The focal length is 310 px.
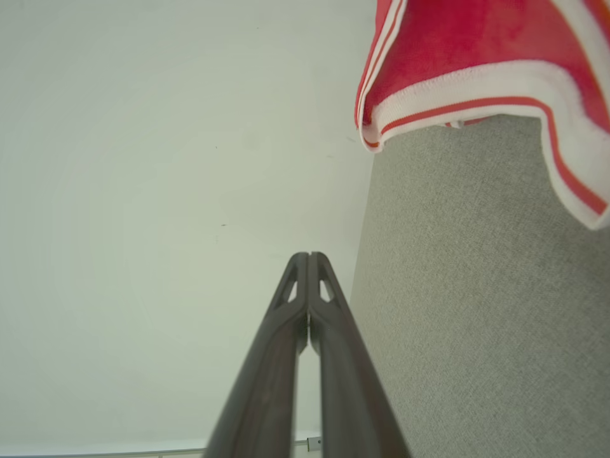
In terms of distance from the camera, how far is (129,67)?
1.595ft

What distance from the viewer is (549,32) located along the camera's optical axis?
9.3 centimetres

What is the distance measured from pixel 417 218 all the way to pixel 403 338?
0.354 feet

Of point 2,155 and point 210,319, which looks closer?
point 2,155

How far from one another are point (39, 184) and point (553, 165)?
2.403ft

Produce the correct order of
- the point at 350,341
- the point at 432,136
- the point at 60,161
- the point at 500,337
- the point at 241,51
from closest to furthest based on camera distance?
the point at 350,341, the point at 500,337, the point at 432,136, the point at 241,51, the point at 60,161

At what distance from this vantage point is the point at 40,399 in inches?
33.76

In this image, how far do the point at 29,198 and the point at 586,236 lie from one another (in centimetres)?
77.1

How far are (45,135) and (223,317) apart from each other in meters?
0.486

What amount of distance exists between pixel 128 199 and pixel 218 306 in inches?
11.74

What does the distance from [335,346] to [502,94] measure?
0.130 m

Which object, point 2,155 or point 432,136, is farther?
point 2,155

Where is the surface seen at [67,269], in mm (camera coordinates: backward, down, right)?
(-661, 85, -498)

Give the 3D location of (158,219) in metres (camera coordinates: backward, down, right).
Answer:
(-0.621, -0.017, -0.287)

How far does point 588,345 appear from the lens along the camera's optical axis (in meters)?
0.114

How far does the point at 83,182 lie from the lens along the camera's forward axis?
1.875 ft

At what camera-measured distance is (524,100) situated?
0.396 ft

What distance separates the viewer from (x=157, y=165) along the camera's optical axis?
0.567 meters

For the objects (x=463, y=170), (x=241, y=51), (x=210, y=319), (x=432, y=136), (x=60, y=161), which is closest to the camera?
(x=463, y=170)

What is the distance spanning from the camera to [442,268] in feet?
0.696

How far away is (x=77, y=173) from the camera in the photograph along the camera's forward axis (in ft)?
1.846

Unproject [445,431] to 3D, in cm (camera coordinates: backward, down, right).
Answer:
(-21.0, 14.1, 9.8)
